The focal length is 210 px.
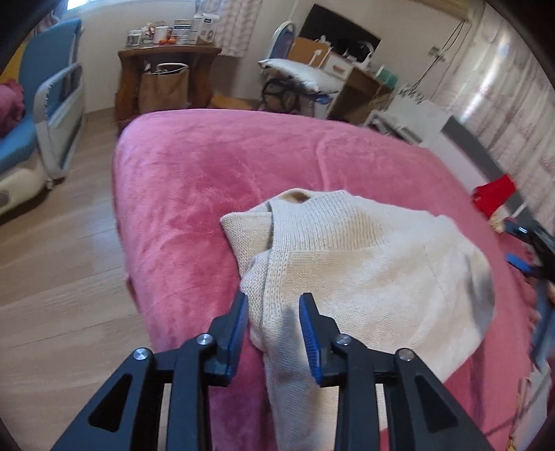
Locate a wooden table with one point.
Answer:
[167, 59]

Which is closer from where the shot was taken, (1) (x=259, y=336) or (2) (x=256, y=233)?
(1) (x=259, y=336)

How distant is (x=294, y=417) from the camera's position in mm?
96

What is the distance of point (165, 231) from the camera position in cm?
18.3

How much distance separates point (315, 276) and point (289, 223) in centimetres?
5.2

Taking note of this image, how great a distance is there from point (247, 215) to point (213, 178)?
0.257 feet

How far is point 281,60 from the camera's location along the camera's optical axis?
2.715 feet

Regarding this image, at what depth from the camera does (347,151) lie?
1.352ft

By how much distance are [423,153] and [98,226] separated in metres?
1.632

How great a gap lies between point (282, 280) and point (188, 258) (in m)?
0.083

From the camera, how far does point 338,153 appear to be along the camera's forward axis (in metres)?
0.384

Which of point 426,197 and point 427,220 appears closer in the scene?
point 427,220

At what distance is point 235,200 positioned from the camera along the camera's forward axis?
226mm

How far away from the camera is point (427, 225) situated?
0.265 meters

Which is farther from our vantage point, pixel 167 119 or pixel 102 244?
pixel 102 244

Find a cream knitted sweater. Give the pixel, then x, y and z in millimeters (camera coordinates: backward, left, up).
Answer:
[350, 257], at (-188, -71, -17)

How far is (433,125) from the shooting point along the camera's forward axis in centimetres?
134.0

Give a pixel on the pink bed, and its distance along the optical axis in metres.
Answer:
[194,173], 0.234 metres

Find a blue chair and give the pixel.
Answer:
(42, 104)

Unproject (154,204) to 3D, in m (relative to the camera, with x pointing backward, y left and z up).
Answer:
(-0.198, 0.124, 0.036)

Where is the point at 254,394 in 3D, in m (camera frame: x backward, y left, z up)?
(-0.118, 0.013, -0.106)
